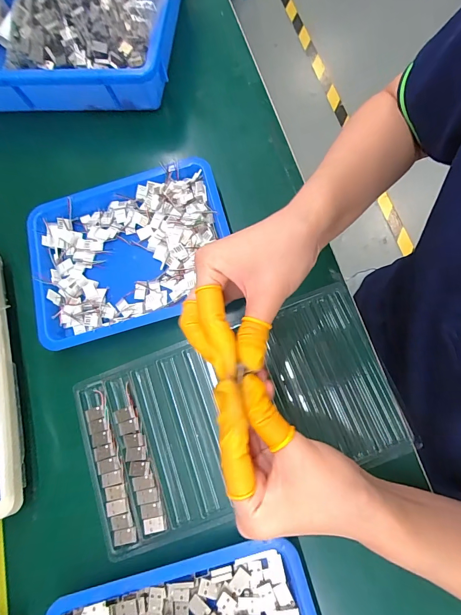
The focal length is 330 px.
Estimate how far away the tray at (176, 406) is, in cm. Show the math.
Endpoints: (92, 479), (382, 368)
Physical size ≈ 29.7 cm
Size in the image = √((382 - 92)² + (479 - 368)²) = 311 px
Depth = focal length · physical size / size in the image = 330 · 29.7 / 311 = 31.5 cm
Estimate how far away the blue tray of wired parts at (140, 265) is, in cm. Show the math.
Endpoints: (31, 282), (227, 222)
Physical size ≈ 21.8 cm
Size in the image = √((227 - 31)² + (282 - 222)²) = 205 px
Depth = focal length · physical size / size in the image = 330 · 21.8 / 205 = 35.1 cm
